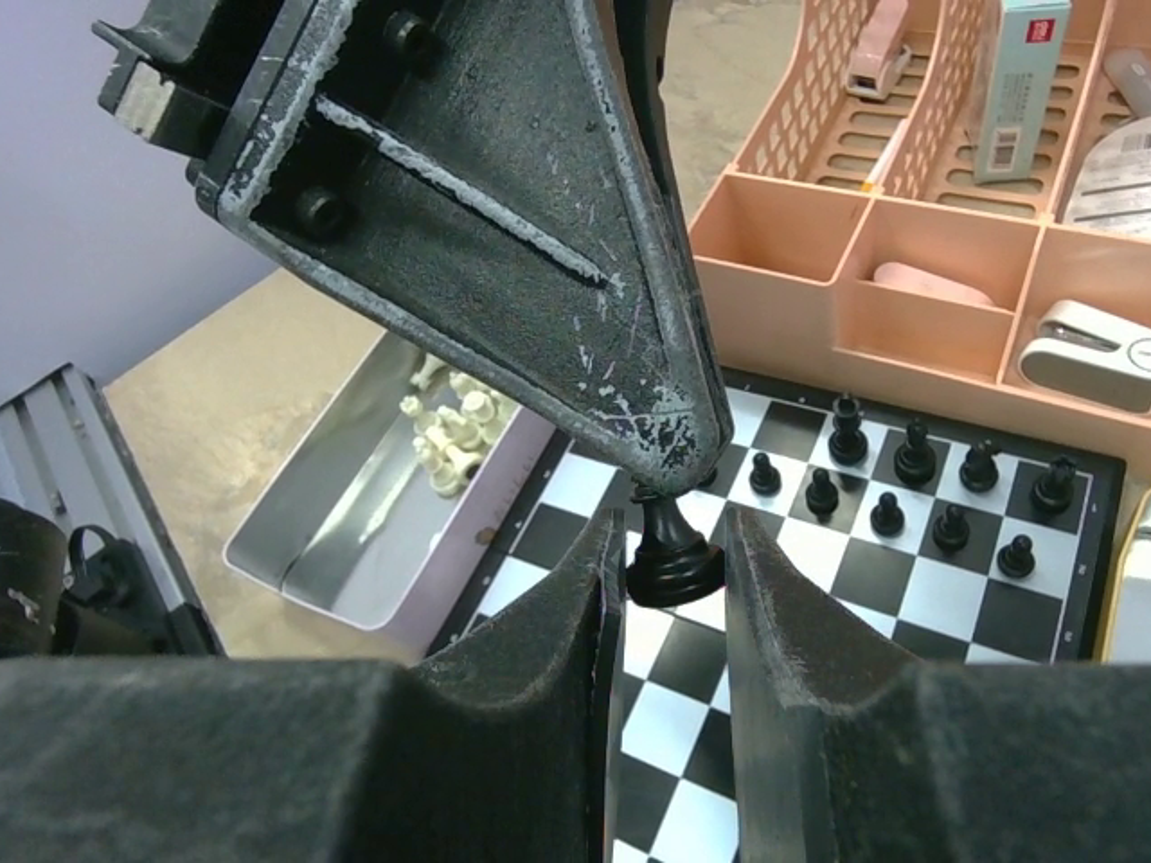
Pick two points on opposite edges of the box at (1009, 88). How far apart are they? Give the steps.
Physical size ≈ 4.0 cm
Opposite edges: (975, 84), (1048, 94)
Size in the image = √((1048 - 975)² + (94 - 84)²) = 74 px
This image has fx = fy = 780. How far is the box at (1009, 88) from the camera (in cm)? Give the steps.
Depth = focal length · physical size / size in the image = 780 · 4.0 / 74 = 42.2 cm
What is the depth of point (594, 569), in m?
0.108
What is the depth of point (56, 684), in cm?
3.3
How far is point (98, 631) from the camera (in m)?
0.374
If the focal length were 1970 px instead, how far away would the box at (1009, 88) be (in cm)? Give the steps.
Depth = focal length · physical size / size in the image = 1970 · 4.0 / 74 = 106.5 cm
